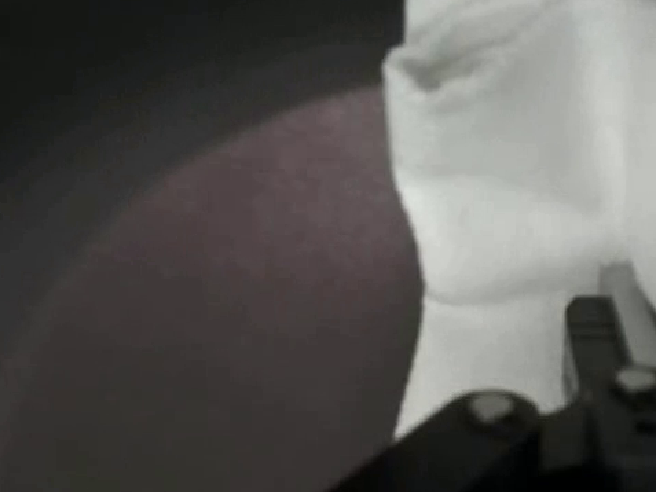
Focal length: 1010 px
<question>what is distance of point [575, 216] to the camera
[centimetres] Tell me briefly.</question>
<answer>15.8cm from the camera.</answer>
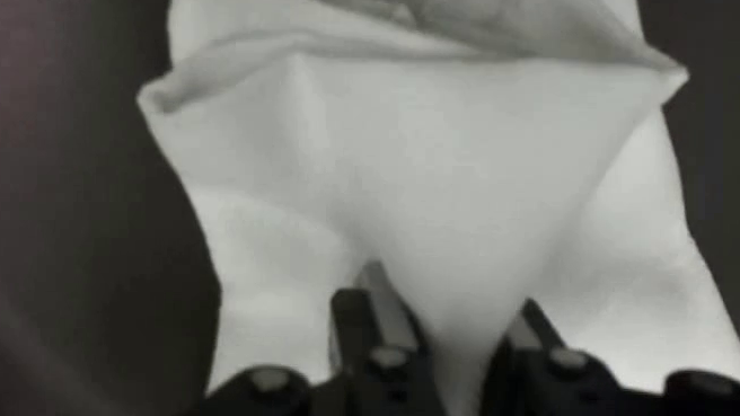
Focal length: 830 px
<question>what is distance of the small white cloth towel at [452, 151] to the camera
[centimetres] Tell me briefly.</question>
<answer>15.1cm from the camera.</answer>
